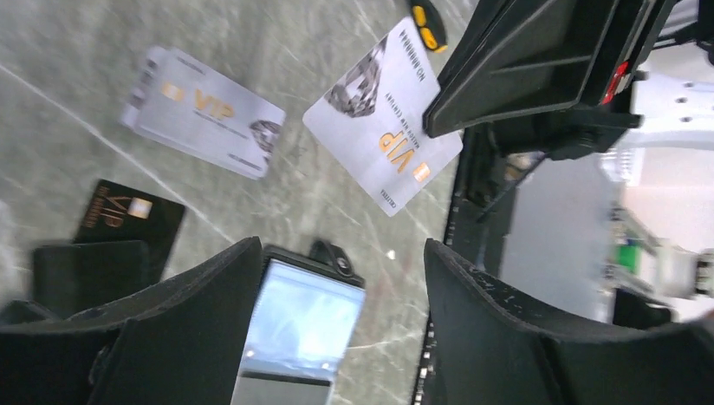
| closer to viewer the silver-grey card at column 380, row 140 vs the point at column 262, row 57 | the silver-grey card at column 380, row 140 |
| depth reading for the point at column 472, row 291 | 9.2 cm |
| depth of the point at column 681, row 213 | 195.2 cm |
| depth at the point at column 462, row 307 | 9.8 cm |
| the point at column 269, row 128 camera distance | 27.3 cm |
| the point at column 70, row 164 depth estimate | 21.0 cm |
